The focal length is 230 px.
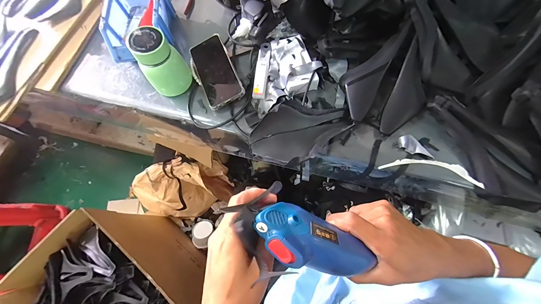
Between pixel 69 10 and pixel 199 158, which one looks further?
pixel 199 158

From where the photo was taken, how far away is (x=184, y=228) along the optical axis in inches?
46.82

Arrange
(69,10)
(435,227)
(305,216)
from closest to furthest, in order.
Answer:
(305,216), (69,10), (435,227)

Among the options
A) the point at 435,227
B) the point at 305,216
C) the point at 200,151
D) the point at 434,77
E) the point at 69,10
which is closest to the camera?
the point at 305,216

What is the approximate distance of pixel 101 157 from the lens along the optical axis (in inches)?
54.70

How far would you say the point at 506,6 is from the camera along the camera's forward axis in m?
0.436

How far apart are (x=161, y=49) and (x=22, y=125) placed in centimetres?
173.5

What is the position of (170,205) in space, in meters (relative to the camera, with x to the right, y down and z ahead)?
(-0.487, 0.262, 1.107)

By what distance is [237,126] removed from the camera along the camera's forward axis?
1.497 ft

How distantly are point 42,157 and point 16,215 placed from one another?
0.511 meters

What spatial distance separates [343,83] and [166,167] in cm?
77.7

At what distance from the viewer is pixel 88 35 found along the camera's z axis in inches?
21.92

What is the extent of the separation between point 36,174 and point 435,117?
2.030 metres

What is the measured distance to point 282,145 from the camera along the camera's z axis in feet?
1.321

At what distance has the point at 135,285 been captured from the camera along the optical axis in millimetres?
675

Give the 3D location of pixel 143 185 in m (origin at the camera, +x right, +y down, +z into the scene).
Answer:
(-0.595, 0.157, 1.064)

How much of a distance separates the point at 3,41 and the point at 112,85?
0.930ft

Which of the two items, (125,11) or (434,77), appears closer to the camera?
(434,77)

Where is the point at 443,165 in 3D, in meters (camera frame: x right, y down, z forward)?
(0.313, 0.025, 0.413)

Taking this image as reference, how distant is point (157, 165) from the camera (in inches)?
38.80

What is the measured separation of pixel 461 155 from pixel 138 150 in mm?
1381

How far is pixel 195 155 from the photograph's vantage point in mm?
899

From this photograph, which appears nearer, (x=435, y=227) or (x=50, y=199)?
(x=435, y=227)
